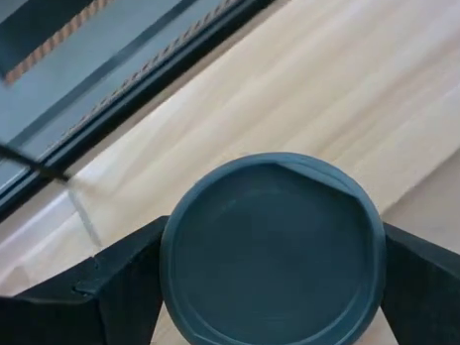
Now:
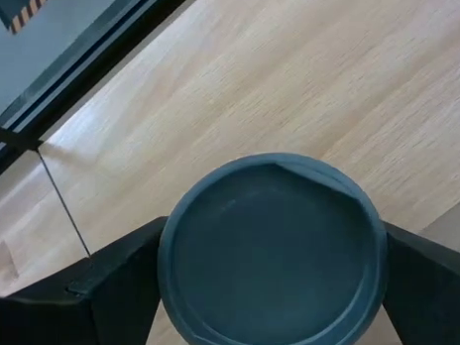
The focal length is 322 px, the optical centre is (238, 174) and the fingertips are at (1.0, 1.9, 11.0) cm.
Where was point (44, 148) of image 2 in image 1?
[71, 182]
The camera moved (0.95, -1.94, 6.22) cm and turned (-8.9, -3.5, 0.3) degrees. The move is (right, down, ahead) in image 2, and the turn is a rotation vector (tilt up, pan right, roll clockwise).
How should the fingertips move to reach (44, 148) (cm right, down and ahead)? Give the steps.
In image 1: (71, 182)
Lens distortion: small
Corrected for the turn = (71, 182) rotated by (8.9, 3.5, -0.3) degrees = (94, 133)
Disparity in x = 94 - 44 = 50 px
Pixels from centre = 94 - 238 = -144 px
Depth = (focal length · move right - pixels from centre · move ahead) / disparity = (322 · 0.95 - (-144) · 6.22) / 50 = (305.9 - (-895.68)) / 50 = 1201.58 / 50 = 24.0 cm
Right of the camera ≈ -14.7 cm
Down from the camera ≈ -2.0 cm
From the fingertips = (right, down, depth) - fingertips = (-14.7, -2.0, 24.0) - (1.0, 1.9, 11.0) = (-15.7, -3.9, 13.0) cm
Between the fingers? no
